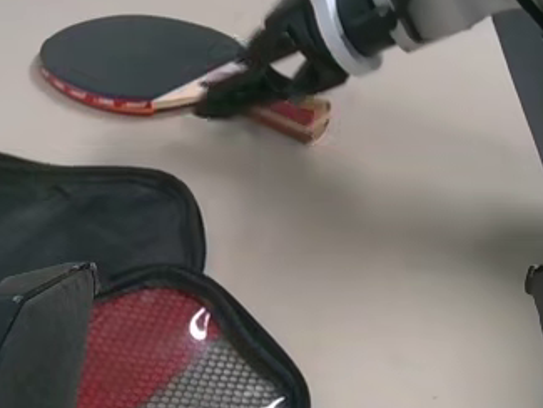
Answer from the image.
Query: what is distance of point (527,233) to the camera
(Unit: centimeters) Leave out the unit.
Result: 39.9
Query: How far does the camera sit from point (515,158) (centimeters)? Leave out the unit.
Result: 46.6
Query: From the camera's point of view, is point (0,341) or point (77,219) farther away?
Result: point (77,219)
